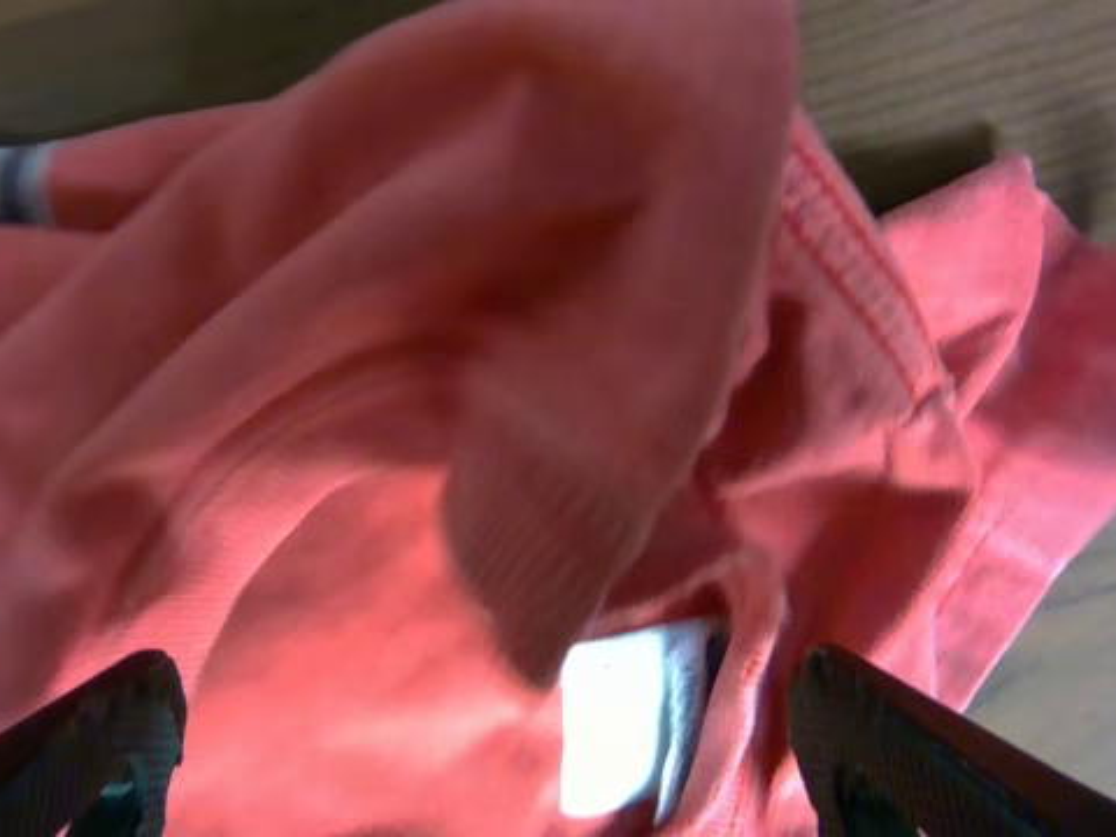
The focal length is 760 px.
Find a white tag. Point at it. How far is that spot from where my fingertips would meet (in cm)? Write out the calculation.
Where the fingertips would meet: at (481, 686), depth ≈ 9.5 cm
White tag: at (635, 673), depth ≈ 13.8 cm
Ahead = object depth - fingertip depth = 13.8 - 9.5 = 4.3 cm
Right of the fingertips ≈ 2.8 cm
Down from the fingertips ≈ 1.3 cm
Total distance = √(ahead² + right² + down²) = √(4.3² + 2.8² + 1.3²) = 5.3 cm
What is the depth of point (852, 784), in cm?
8.3
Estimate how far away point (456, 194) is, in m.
0.108
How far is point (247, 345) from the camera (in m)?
0.111
